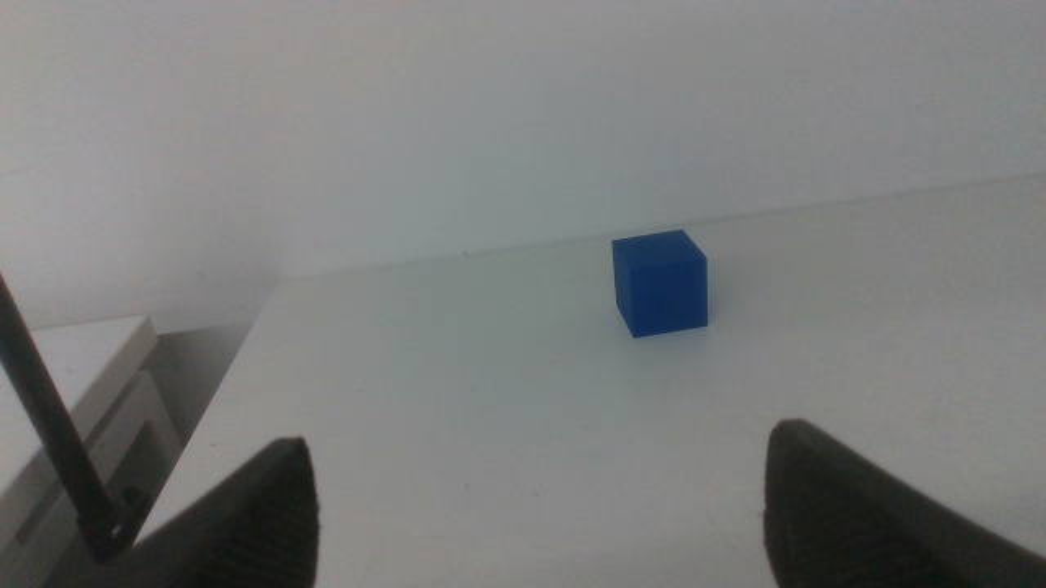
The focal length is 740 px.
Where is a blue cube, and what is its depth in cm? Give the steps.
Position in the image: (659, 260)
Opposite edges: (654, 234), (669, 330)
Apparent size = sqrt((669 - 654)^2 + (330 - 234)^2) = 97 px
True size: about 6.7 cm
Depth = focal length * true size / apparent size = 740 * 6.7 / 97 = 51.1 cm
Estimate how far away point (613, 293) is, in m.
0.560
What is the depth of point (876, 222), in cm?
60.3
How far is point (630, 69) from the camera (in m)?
0.593
